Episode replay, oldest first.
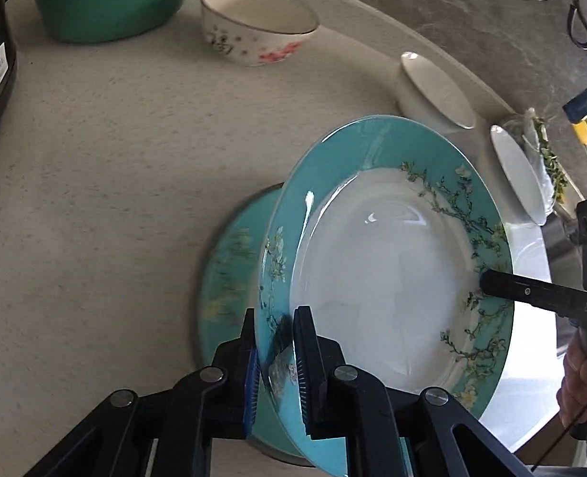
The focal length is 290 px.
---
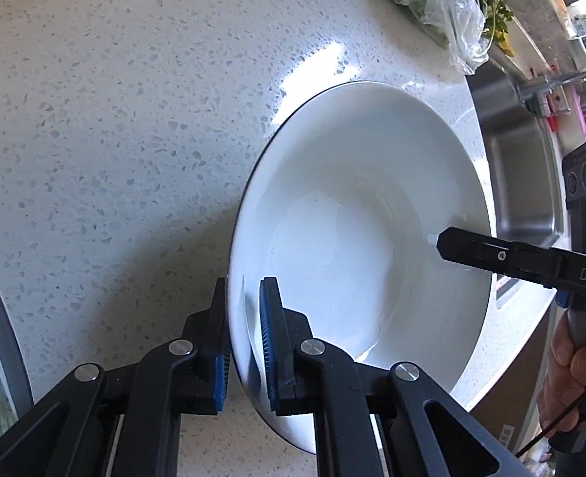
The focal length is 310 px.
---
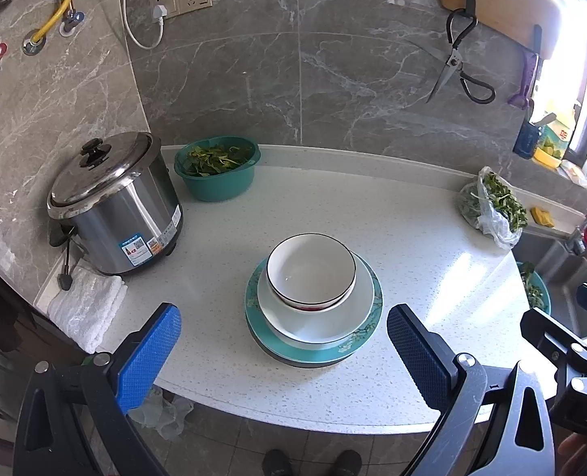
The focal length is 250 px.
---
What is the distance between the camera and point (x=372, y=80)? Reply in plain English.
41.7 cm.

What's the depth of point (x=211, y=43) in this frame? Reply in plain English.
About 37.4 cm.

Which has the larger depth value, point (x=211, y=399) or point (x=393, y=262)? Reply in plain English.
The more distant is point (x=393, y=262).

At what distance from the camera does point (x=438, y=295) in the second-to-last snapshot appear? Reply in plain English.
It's roughly 17.3 cm from the lens.

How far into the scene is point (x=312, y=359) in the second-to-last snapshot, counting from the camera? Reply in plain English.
It's 7.0 cm away.

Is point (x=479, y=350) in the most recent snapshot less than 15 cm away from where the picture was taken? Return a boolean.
false

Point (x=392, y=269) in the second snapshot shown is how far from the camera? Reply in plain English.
Depth: 17.2 cm.

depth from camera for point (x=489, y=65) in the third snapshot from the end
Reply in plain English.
I'd say 33.6 cm.

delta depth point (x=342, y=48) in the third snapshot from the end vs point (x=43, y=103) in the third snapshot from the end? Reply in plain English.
The gap is 16.0 cm.

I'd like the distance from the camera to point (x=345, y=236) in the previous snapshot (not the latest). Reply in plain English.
Roughly 15.6 cm.

